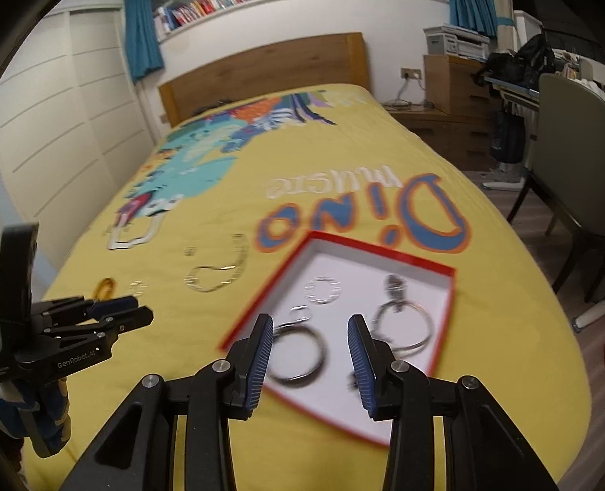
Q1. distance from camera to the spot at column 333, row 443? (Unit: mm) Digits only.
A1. 164

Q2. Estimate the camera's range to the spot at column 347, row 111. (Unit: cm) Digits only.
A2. 99

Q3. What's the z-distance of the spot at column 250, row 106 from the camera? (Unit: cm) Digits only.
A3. 123

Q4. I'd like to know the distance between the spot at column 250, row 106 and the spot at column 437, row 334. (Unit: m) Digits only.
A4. 1.44

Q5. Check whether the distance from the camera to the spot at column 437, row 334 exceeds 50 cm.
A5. No

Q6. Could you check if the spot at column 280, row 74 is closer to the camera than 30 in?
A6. No

